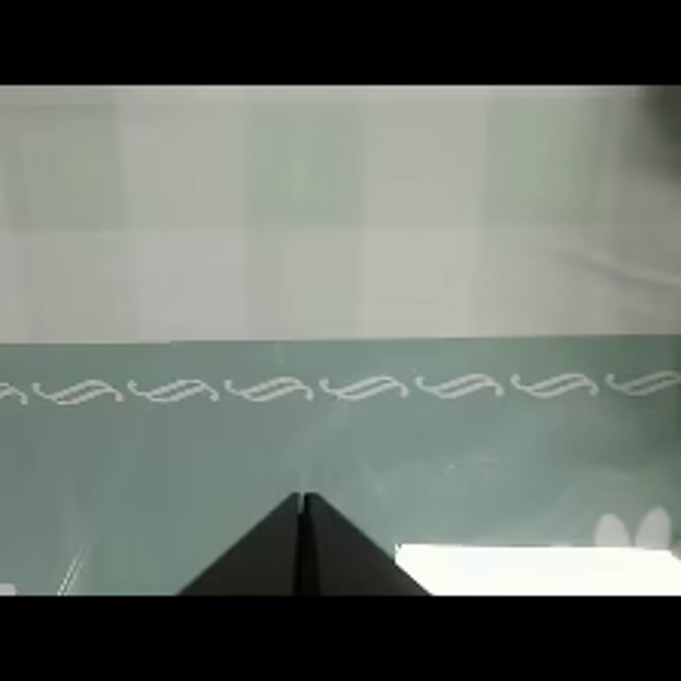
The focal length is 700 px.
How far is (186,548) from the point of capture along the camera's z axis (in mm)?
302

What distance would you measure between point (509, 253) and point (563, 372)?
0.05 m

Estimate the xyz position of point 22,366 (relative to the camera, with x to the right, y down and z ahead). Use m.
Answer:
(-0.105, -0.005, 0.269)

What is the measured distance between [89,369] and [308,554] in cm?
13.5

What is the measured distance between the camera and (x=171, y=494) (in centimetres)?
29.2

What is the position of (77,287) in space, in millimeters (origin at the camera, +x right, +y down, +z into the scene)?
(-80, -33, 255)

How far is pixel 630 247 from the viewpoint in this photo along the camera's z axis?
10.17 inches

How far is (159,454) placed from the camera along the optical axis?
28.4 cm

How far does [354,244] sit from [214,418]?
0.287ft

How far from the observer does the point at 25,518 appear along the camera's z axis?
0.963ft

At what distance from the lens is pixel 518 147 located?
0.25 metres

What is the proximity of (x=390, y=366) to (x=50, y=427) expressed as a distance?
137 mm

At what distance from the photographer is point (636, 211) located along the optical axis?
254mm

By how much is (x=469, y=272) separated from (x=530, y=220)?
0.03 metres

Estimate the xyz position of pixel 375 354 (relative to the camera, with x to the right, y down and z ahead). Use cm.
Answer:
(3.1, -0.9, 27.2)

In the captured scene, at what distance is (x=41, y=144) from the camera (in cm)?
23.7

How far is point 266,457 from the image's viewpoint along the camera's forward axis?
11.28 inches
